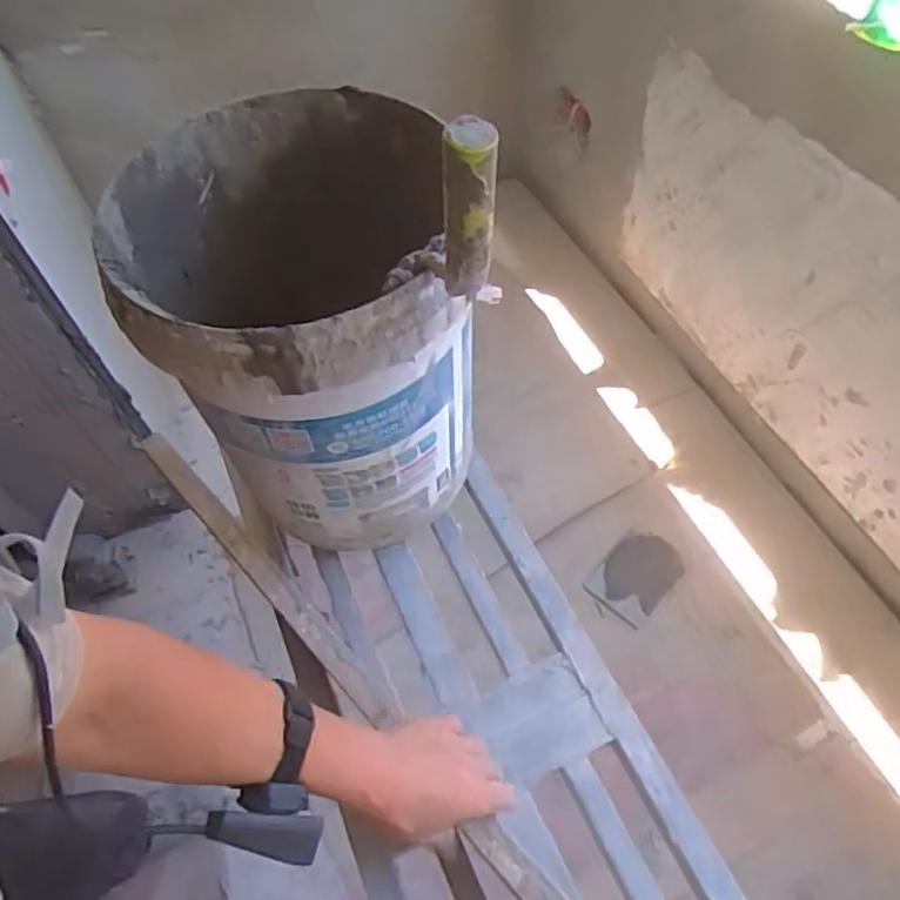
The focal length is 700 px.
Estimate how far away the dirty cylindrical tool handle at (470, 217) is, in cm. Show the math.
Endpoints: (469, 115), (469, 299)
Actual size ≈ 11.3 cm
Apparent size = 299 - 115 = 184 px
Distance = focal length · actual size / apparent size = 700 · 11.3 / 184 = 43.0 cm
